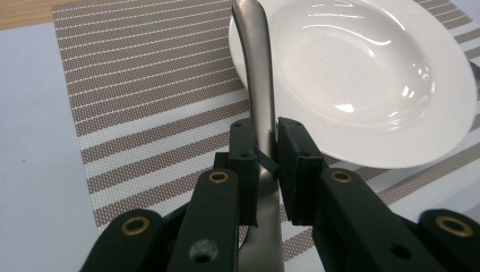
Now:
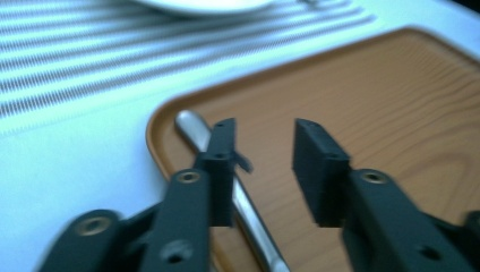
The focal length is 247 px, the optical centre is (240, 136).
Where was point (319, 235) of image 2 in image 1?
out of view
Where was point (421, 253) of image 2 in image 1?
on the gripper
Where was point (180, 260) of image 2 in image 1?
on the gripper
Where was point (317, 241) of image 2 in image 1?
out of view
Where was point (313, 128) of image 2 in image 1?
on the gripper
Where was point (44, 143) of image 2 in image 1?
out of view
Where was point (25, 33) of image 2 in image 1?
[179, 163]
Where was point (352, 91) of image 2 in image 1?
out of view
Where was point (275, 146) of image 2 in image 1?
out of view
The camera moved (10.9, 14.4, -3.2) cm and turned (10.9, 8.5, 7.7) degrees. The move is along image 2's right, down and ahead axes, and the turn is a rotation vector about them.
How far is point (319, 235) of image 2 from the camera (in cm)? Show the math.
In image 1: out of view, so can't triangulate
Depth ≈ 13.6 cm
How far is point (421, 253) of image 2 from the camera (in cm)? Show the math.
In image 1: it moves with the camera, so can't triangulate
Depth ≈ 4.7 cm
